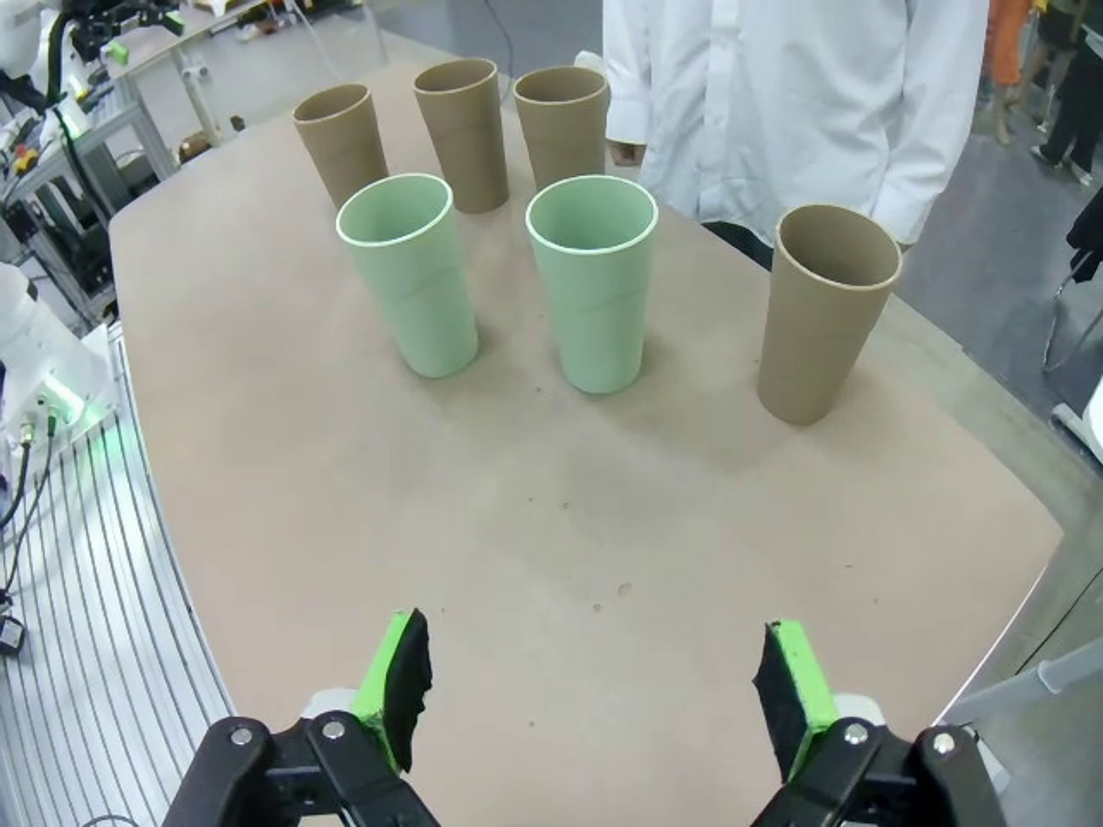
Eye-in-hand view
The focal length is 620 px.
How far should the jaws open to grab the green cups? [metres] Roughly 0.073 metres
Estimate the camera's range to the brown cup. [metres] Roughly 0.356 metres
How far does the camera sit from the green cups? [metres] Roughly 0.428 metres
